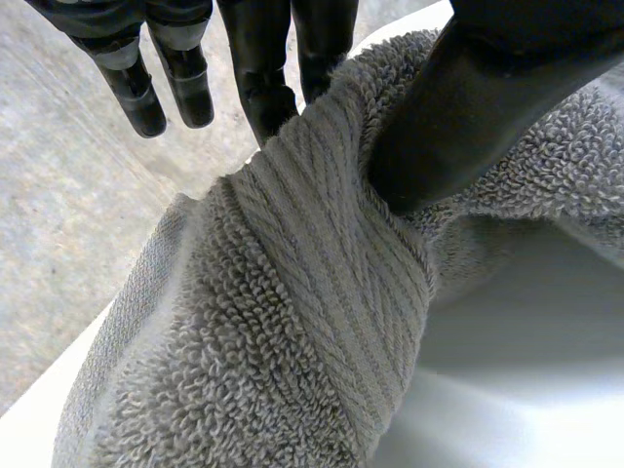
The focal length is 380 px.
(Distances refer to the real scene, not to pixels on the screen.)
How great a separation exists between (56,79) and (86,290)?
0.330 m

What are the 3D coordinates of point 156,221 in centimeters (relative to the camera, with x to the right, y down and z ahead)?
(-27.9, -2.7, 68.0)

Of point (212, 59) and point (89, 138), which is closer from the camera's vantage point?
point (89, 138)

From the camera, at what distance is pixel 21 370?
0.581 metres

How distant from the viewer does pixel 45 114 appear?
569 millimetres

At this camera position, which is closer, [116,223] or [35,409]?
[35,409]

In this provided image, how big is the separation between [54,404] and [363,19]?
981 millimetres

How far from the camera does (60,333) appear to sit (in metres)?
0.607

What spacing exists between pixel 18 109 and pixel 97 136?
0.343ft

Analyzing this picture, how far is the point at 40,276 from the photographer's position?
0.584 meters

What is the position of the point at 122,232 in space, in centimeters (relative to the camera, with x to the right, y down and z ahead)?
(-32.4, -0.8, 64.8)

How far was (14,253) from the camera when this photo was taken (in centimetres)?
56.2

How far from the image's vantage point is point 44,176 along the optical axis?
0.575 meters

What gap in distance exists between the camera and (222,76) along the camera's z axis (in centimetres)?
72.9

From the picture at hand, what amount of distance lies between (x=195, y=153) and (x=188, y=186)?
0.063 metres

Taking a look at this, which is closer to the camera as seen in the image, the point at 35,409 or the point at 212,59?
the point at 35,409

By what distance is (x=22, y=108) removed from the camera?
0.553m

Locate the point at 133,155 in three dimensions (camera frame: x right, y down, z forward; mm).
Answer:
(-306, -139, 648)

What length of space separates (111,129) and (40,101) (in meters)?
0.099

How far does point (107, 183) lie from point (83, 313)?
21.7 cm

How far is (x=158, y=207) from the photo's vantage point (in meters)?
0.681
